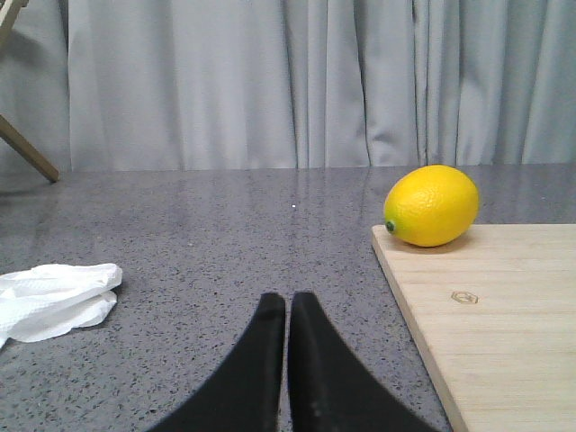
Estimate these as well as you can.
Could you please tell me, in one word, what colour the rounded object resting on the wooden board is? Yellow
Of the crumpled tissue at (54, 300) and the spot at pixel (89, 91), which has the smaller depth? the crumpled tissue at (54, 300)
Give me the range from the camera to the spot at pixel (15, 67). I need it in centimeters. 67.4cm
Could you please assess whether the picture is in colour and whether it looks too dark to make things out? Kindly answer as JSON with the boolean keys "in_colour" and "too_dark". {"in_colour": true, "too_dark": false}
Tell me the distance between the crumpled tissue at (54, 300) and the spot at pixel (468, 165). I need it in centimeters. 64.8cm
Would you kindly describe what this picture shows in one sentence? A speckled grey tabletop holds a crumpled white cloth or tissue on the left and a pale wooden board with a rounded yellow object on it on the right, with a light grey curtain behind and a dark gripper at the bottom edge.
